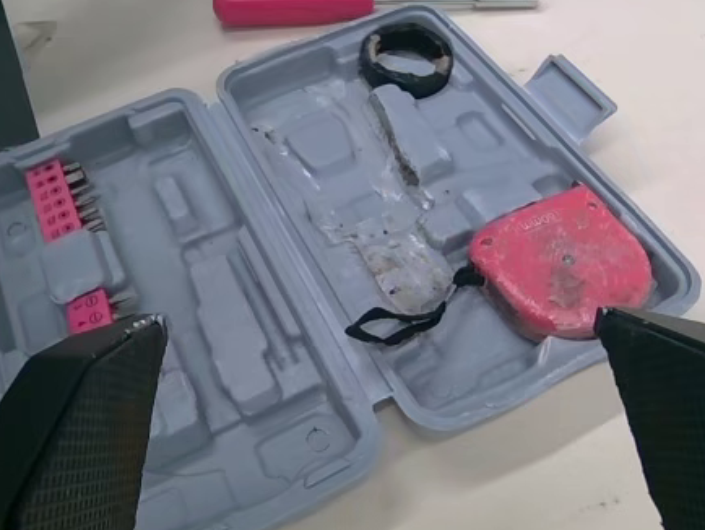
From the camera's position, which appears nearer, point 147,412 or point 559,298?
point 147,412

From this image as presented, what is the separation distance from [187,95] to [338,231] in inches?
3.93

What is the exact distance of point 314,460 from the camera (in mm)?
208

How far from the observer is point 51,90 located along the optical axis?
1.091 feet

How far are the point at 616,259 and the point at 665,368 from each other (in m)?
0.165

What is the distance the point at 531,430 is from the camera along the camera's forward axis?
0.227 m

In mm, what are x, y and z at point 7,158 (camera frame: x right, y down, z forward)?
(-155, -48, 276)

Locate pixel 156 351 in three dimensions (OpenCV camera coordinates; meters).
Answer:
(-0.030, 0.013, 0.096)

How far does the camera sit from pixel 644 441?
92 mm

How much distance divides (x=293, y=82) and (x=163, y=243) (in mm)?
111

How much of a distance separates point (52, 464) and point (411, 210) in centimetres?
22.3

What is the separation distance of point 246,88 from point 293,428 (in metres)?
0.173

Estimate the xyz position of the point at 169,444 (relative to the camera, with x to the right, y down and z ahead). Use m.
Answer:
(-0.062, 0.061, 0.211)

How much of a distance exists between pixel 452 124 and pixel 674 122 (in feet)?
0.359

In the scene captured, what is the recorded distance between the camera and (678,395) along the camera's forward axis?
0.267ft

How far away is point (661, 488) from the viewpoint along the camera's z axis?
87 millimetres

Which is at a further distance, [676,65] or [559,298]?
[676,65]

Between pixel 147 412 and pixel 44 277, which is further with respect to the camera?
pixel 44 277

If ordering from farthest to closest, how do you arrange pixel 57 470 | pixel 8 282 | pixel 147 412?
pixel 8 282 > pixel 147 412 > pixel 57 470

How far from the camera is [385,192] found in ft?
0.913

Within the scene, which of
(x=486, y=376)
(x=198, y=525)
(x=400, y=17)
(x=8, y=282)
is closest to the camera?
(x=198, y=525)

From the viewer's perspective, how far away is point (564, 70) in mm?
282

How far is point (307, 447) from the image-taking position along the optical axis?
0.694 feet
